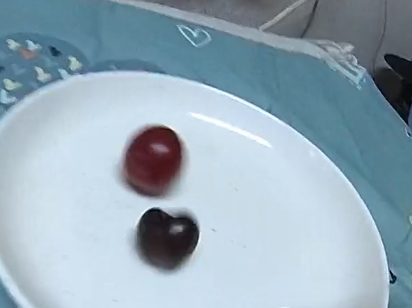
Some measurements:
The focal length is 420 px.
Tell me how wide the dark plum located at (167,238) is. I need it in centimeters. Best guess: 3.3 centimeters.
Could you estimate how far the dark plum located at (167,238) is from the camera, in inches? It's roughly 8.5 inches from the lens.
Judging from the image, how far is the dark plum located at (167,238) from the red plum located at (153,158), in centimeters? roughly 5.5 centimeters
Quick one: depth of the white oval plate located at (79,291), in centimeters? 20.0 centimeters, roughly.
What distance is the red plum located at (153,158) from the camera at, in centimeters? Its depth is about 24.7 centimeters.
